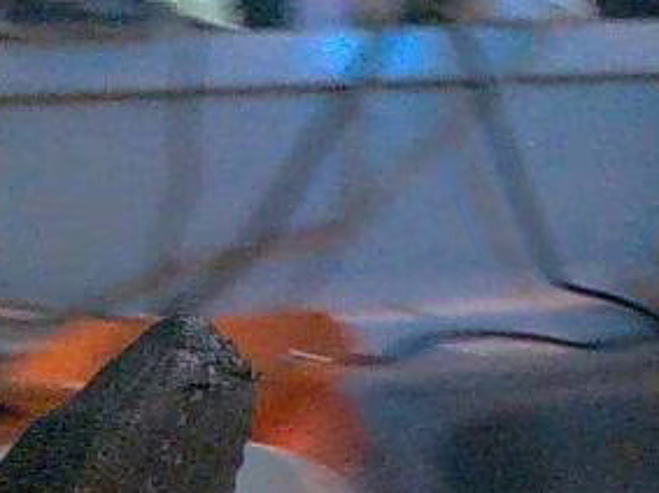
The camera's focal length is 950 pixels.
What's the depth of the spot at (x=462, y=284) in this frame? 0.676 m.
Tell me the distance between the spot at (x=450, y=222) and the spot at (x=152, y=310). 0.210 m.
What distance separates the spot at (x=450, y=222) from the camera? 0.664 m.
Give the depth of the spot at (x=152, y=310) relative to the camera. 0.656 m.
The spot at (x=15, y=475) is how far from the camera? 0.075 m.
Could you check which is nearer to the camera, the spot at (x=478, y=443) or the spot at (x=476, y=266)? The spot at (x=478, y=443).
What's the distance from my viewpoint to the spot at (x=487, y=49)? 0.629 m.
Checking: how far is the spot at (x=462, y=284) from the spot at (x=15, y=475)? 0.613 m.
